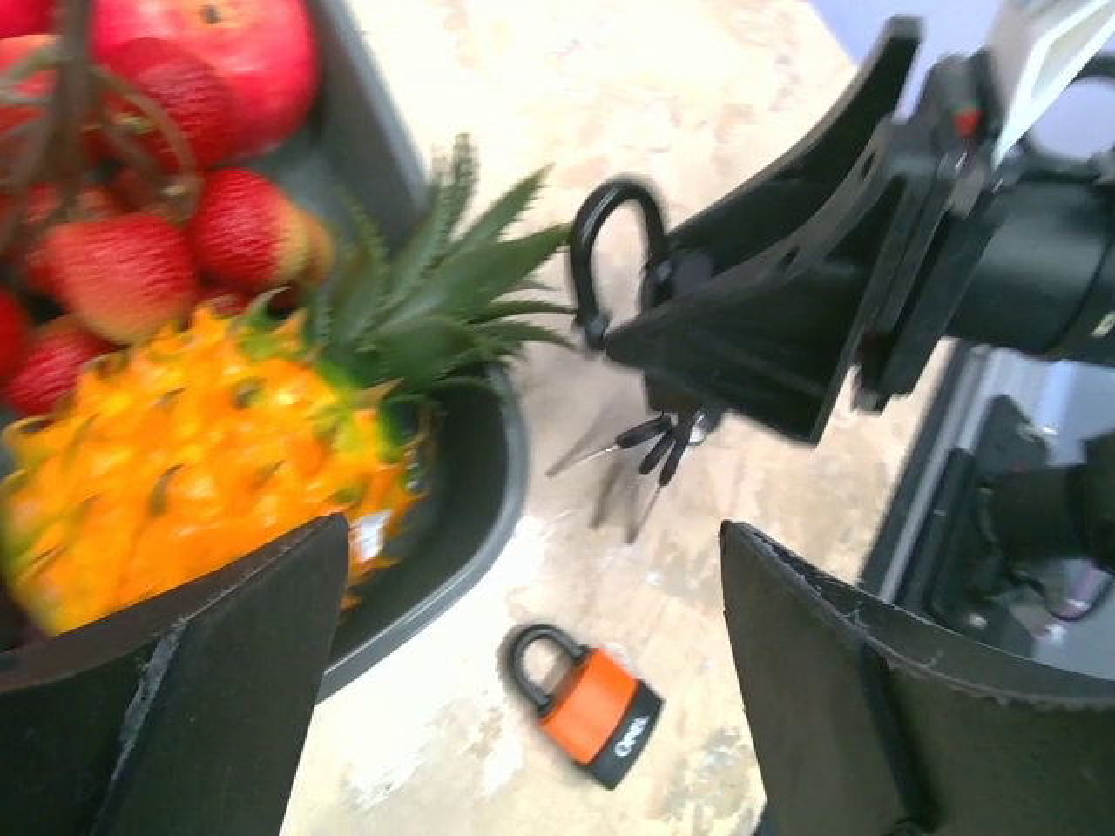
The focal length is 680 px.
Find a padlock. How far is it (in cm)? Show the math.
Pixel: (601, 713)
Edges: (509, 647), (642, 748)
Apparent span = sqrt((642 - 509)^2 + (748 - 647)^2) = 167 px
Actual span ≈ 7.2 cm
Distance = focal length * actual span / apparent span = 680 * 7.2 / 167 = 29.3 cm
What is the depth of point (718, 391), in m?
0.23
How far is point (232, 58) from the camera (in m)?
0.22
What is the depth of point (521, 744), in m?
0.29
